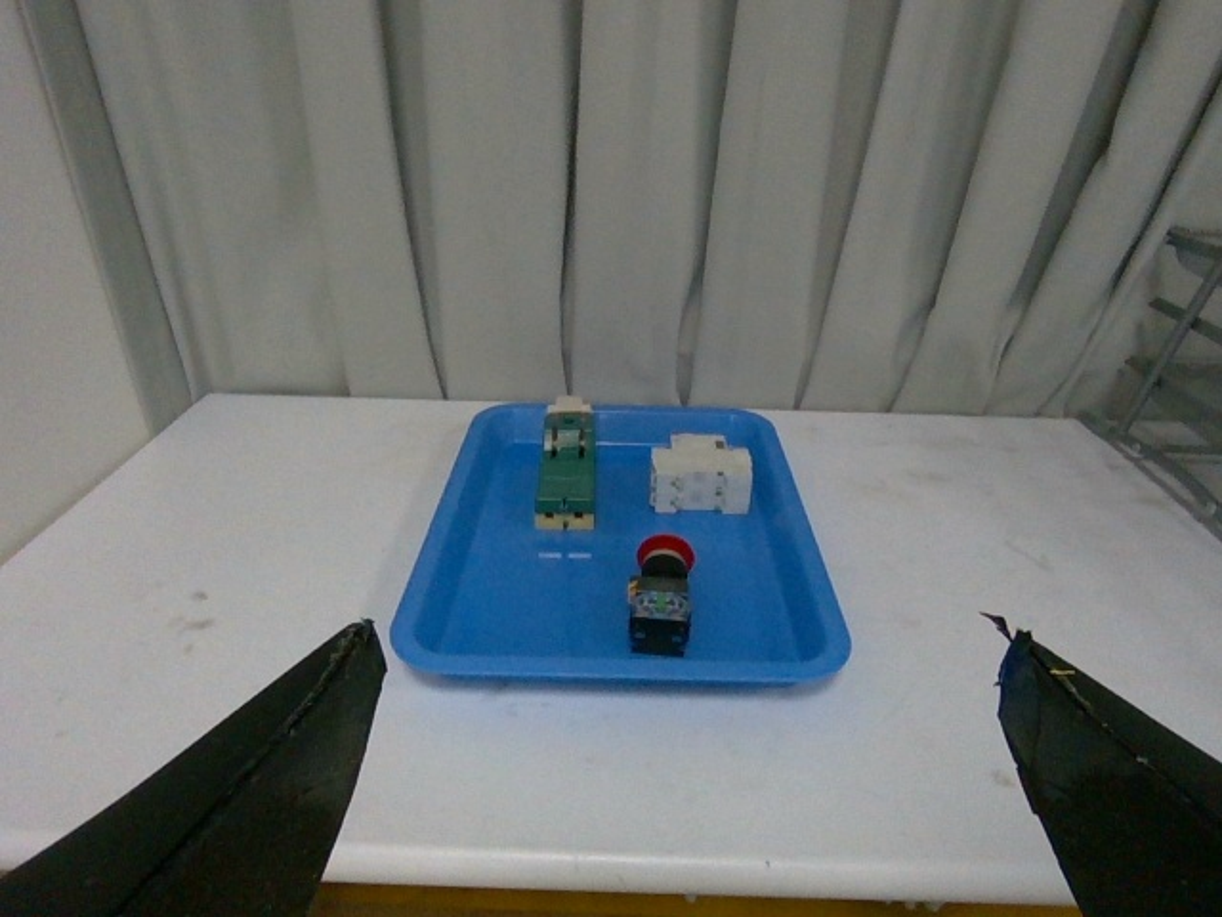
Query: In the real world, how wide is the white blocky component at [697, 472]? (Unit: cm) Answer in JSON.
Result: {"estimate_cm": 7.5}
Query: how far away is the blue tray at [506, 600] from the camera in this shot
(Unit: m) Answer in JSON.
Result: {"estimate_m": 0.502}
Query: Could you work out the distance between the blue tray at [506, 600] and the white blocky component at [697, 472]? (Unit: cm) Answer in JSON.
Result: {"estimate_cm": 17.4}
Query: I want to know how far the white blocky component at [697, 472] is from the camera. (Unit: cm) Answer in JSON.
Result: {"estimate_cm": 57.6}
